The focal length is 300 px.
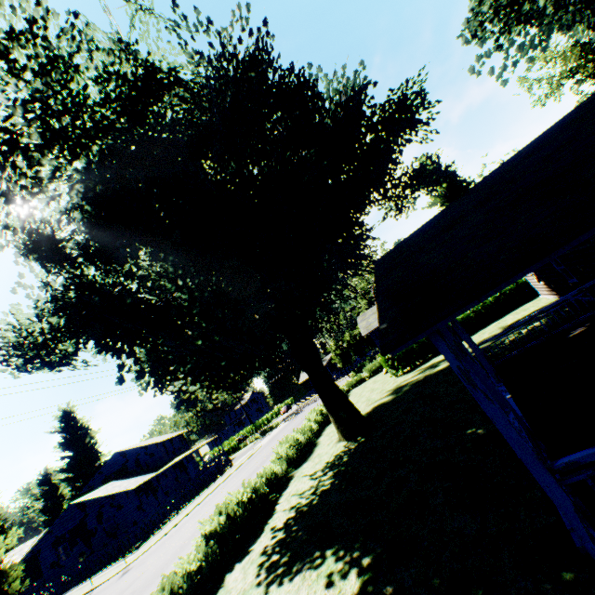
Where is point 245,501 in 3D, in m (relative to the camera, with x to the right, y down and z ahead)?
(-2.25, 8.91, 12.98)

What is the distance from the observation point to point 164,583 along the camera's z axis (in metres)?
9.25

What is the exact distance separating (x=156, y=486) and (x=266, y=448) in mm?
16439

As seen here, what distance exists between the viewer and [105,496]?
1283 inches

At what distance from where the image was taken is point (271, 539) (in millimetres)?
10430

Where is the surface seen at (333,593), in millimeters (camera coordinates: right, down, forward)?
(738, 6108, 6137)

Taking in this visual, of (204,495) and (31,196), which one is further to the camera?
(204,495)

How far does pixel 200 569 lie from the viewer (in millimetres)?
9922

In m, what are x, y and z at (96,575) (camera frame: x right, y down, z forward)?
(-16.52, 22.78, 24.42)

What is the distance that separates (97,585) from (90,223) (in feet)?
84.0

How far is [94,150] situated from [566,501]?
13.5 metres

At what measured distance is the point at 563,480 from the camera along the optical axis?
393 cm

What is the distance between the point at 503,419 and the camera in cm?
416

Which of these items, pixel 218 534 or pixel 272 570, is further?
pixel 218 534

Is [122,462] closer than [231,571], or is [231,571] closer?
[231,571]

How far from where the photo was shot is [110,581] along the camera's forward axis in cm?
1948

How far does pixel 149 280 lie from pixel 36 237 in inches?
183

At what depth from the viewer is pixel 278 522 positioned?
11.4 metres

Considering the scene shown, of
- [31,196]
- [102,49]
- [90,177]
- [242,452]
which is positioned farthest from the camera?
[242,452]

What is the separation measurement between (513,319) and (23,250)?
2532 centimetres

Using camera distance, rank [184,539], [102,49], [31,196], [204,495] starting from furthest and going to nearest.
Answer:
[204,495] → [184,539] → [102,49] → [31,196]

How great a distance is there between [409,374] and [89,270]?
21.9 m

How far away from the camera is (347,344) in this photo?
50.2 meters
